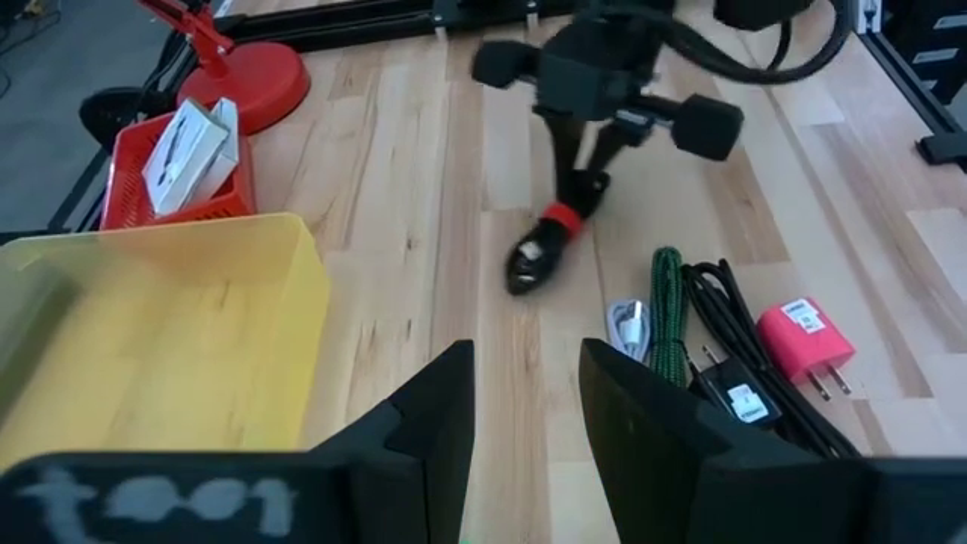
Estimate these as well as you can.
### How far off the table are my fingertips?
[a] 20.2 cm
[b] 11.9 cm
a

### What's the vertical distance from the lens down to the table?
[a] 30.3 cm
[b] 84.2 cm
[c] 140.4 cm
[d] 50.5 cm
a

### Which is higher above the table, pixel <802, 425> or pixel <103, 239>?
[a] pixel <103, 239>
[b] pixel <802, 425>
a

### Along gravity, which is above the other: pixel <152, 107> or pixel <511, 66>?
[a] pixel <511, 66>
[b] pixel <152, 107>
a

